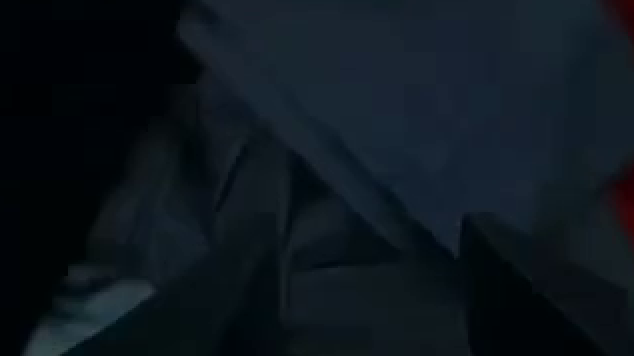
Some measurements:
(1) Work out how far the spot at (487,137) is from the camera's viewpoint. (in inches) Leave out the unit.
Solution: 10.4
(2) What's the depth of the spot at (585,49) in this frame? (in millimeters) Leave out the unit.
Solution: 279
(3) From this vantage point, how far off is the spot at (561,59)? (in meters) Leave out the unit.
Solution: 0.275
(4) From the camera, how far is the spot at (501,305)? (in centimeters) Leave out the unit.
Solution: 8.8
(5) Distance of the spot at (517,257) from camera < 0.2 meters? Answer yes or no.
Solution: yes
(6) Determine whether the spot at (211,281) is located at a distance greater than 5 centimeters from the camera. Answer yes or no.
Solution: yes
